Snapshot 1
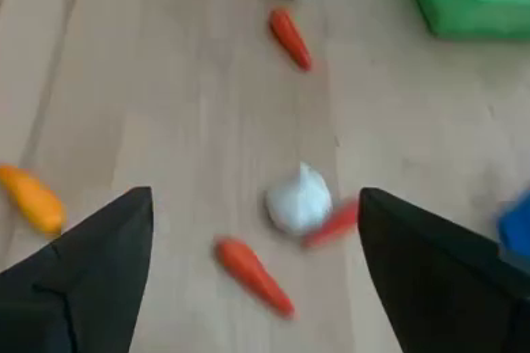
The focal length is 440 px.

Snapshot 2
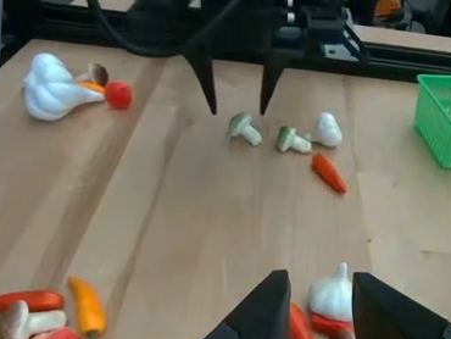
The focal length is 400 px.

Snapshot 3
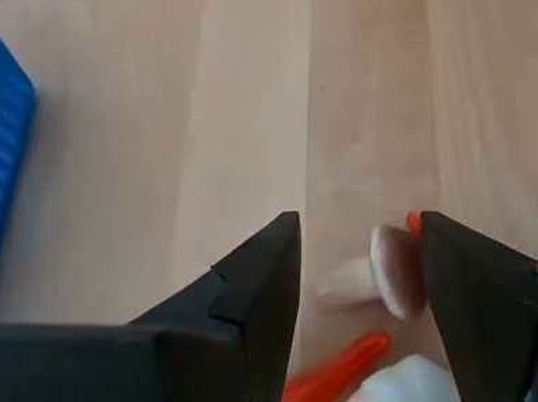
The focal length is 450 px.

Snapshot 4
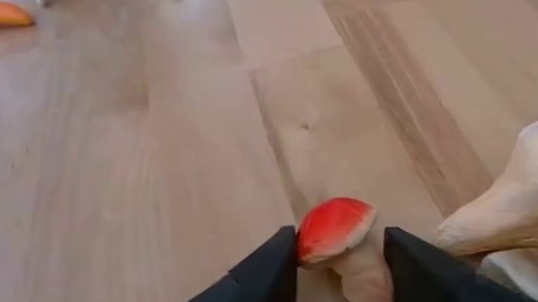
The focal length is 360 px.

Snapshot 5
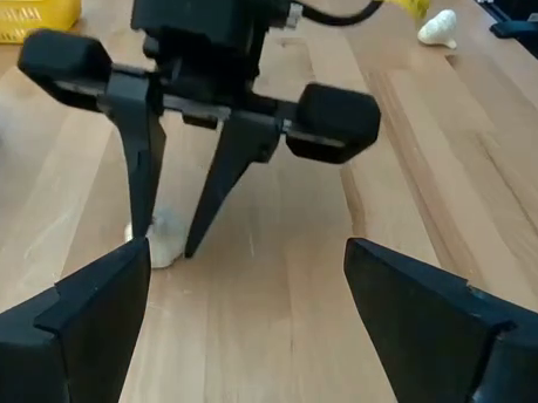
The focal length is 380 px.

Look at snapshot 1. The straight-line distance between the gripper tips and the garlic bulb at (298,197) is 14.1 centimetres.
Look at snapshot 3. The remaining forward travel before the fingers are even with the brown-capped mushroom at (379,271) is 1.4 centimetres.
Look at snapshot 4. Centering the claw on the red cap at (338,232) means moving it 0.2 centimetres left and 0.8 centimetres up.
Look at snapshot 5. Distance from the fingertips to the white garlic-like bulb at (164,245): 13.7 centimetres.
